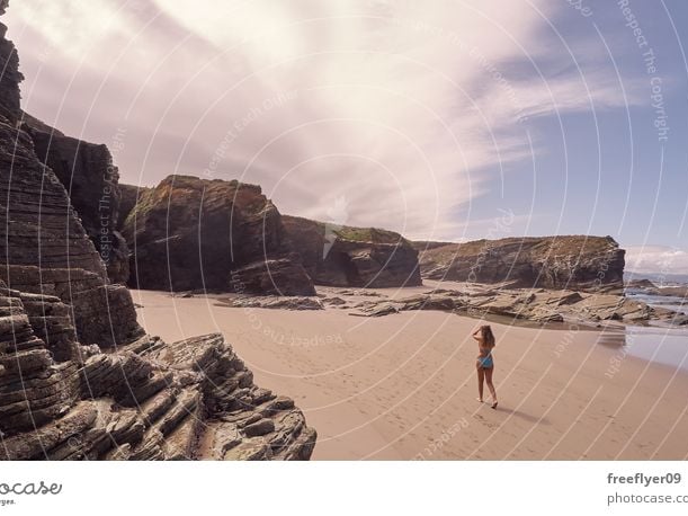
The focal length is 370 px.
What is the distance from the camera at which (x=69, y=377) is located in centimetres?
539

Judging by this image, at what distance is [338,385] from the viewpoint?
1339 centimetres

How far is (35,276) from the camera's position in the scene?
8042 mm

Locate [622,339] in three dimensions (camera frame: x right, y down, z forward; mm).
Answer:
(19340, 5688, 26295)

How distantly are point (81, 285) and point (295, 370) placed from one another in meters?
8.30

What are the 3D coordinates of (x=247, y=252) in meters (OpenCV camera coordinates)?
(-12.32, -0.65, 46.17)

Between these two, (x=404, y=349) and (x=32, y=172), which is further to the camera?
(x=404, y=349)

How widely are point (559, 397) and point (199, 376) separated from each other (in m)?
12.2

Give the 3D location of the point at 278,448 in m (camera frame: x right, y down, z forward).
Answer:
(-1.28, 3.69, 7.10)

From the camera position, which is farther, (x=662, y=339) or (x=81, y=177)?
(x=662, y=339)

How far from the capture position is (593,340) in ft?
84.0

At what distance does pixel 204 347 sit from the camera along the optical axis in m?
9.49

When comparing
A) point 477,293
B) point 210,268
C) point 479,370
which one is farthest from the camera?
point 477,293

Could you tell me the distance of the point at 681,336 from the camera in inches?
1109

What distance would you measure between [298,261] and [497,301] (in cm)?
2482

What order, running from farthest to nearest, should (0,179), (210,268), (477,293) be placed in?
(477,293), (210,268), (0,179)

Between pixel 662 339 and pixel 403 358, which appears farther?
pixel 662 339

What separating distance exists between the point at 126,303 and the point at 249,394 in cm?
472

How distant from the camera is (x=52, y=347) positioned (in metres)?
5.76

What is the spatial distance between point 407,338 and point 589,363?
9.48 m

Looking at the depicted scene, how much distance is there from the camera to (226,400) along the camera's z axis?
27.5 ft

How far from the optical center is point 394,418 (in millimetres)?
10813

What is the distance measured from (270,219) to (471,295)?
32305 millimetres
